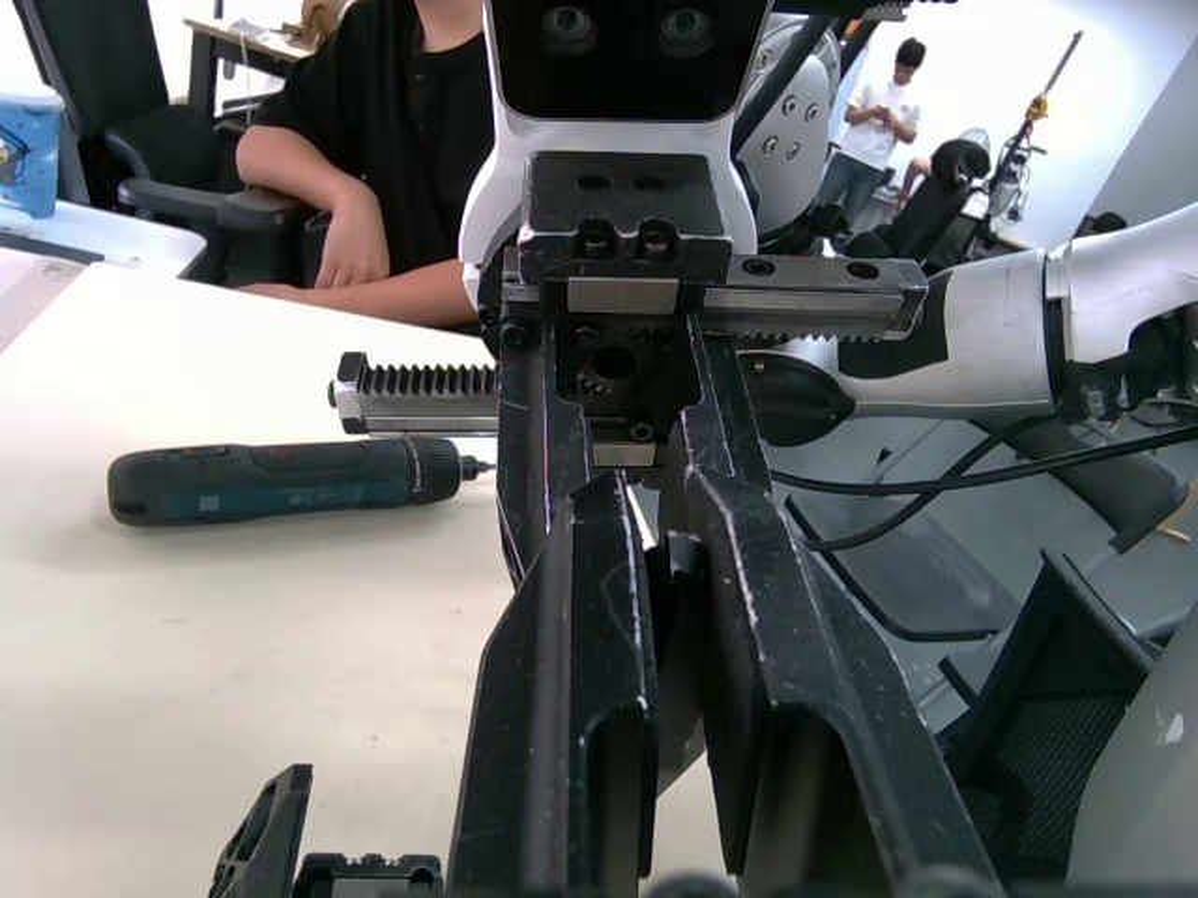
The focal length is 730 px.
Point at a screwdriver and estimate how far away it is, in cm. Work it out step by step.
Position in the image: (283, 479)
Edges: (107, 491), (482, 467)
Size in the image = √((482 − 107)² + (491 − 467)²) = 376 px
True size ≈ 19.6 cm
Distance from the camera = focal length × true size / size in the image = 730 × 19.6 / 376 = 38.1 cm
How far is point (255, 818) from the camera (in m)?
0.14
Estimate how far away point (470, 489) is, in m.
0.44
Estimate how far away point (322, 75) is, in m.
1.07
